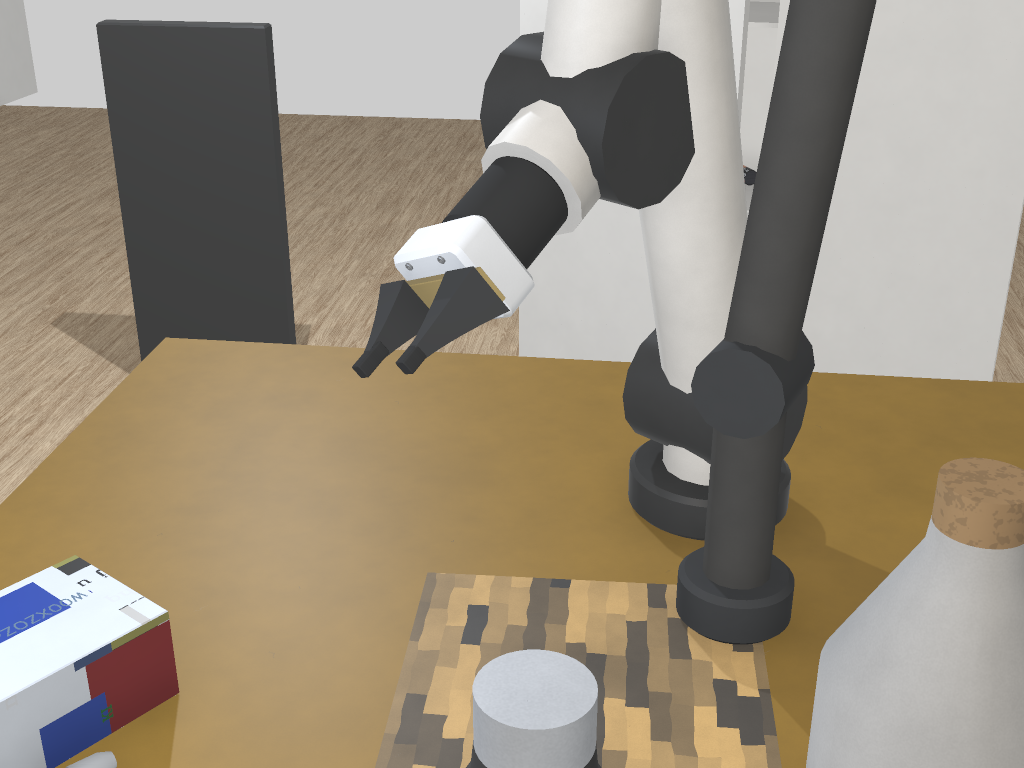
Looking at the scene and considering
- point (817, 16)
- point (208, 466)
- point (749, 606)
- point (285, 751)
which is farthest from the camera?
point (208, 466)

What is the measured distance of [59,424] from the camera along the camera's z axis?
257.0 cm

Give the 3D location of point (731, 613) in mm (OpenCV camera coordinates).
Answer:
(142, 149, 814)

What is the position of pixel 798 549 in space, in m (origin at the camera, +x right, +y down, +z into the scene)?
(0.213, 0.123, 0.934)

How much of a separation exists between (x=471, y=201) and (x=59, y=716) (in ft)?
1.235

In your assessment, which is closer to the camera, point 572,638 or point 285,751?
point 285,751

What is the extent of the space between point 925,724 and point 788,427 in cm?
56.7

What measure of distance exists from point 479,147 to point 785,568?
12.892 feet

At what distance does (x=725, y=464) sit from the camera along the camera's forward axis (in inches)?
31.23

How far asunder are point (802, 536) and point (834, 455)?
14.1 cm

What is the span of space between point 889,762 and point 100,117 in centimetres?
514.4

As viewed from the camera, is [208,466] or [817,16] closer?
[817,16]

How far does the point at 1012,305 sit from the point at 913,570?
3.010 meters

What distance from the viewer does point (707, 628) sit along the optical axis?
82.6 cm

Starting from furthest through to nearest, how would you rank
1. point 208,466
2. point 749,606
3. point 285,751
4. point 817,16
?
1. point 208,466
2. point 749,606
3. point 285,751
4. point 817,16

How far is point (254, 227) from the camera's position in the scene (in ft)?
8.410

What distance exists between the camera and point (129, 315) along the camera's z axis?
3.116 meters

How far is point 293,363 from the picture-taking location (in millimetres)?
1243

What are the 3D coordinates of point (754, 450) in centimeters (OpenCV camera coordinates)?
(15.1, 4.1, 78.1)

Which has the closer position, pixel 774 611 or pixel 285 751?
pixel 285 751

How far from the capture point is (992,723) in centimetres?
38.7

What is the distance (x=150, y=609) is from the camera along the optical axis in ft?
2.483

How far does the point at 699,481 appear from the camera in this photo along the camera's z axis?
951 millimetres
